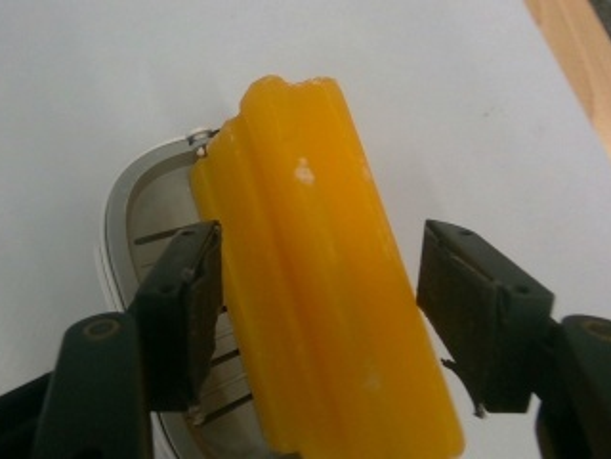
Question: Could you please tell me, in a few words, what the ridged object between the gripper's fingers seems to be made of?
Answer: Wax or smooth plastic

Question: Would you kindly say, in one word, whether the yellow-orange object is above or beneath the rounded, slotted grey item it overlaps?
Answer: Above

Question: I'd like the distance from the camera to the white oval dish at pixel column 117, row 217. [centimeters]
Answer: The photo places the white oval dish at pixel column 117, row 217 at a depth of 14.9 centimetres.

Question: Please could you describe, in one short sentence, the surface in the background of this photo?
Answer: It is a plain, pale surface, with a strip of light wood visible at the top right.

